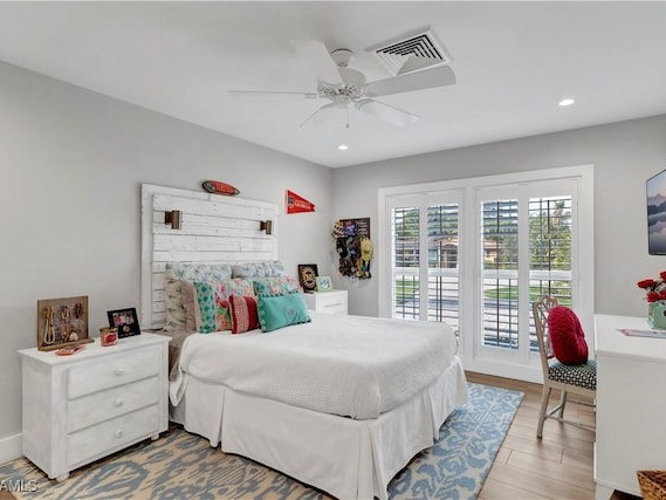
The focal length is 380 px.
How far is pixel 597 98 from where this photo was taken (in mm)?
3043

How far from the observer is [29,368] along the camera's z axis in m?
2.41

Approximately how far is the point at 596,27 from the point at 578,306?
104 inches

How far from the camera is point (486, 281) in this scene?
14.0 ft

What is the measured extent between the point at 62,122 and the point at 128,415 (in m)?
2.12

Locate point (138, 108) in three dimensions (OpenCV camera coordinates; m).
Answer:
(-1.63, -1.19, 3.17)

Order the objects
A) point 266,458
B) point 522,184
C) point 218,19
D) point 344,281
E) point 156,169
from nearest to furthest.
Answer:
point 218,19 → point 266,458 → point 156,169 → point 522,184 → point 344,281

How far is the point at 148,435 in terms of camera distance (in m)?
2.68

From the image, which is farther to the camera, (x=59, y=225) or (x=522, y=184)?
(x=522, y=184)

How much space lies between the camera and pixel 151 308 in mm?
3231

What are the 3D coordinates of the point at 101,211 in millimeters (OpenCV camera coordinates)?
(-1794, -299, 2925)

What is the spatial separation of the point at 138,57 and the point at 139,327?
1.98 m

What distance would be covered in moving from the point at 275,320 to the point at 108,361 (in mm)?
1172

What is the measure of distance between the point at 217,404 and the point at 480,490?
1753 millimetres

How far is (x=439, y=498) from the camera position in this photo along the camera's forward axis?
6.96 ft

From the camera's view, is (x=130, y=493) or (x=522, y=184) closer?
(x=130, y=493)

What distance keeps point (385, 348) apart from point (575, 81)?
233 cm

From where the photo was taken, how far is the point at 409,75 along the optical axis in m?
2.07

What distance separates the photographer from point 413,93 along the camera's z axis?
2.89 meters

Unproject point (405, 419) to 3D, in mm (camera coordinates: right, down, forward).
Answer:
(447, 1046, 2338)

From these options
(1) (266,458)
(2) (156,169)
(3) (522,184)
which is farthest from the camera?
(3) (522,184)

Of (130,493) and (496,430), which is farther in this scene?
(496,430)

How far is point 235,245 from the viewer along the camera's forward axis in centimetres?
398
